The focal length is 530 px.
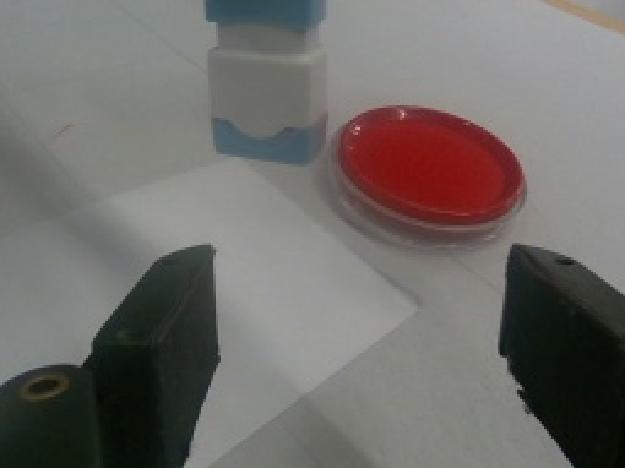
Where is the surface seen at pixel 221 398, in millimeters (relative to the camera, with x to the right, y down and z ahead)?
(-24, 44, 142)

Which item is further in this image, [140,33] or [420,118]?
[140,33]

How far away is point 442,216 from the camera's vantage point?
18.9cm

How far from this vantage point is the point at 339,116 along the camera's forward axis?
257 millimetres

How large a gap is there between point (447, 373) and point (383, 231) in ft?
0.20

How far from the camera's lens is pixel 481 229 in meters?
0.19

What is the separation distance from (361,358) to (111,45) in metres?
0.22

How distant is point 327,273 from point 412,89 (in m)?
0.15

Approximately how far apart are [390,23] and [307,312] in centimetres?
25.1

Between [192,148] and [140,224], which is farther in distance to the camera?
[192,148]

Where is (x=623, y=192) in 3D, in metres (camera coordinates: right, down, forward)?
(0.140, -0.019, 0.240)

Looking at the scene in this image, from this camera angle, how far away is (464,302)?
0.18m

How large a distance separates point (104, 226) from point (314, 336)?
83 millimetres

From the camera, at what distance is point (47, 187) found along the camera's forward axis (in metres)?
0.20

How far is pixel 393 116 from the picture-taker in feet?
0.77

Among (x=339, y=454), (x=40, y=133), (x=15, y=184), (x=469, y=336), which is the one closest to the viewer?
(x=339, y=454)

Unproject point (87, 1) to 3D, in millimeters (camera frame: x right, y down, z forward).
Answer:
(-133, -138, 319)

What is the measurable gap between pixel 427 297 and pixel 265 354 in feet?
0.19

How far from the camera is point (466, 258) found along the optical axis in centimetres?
19.5

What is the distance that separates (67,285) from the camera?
16.4cm

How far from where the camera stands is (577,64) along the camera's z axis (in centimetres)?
33.8

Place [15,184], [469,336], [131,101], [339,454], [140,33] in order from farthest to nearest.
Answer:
[140,33], [131,101], [15,184], [469,336], [339,454]
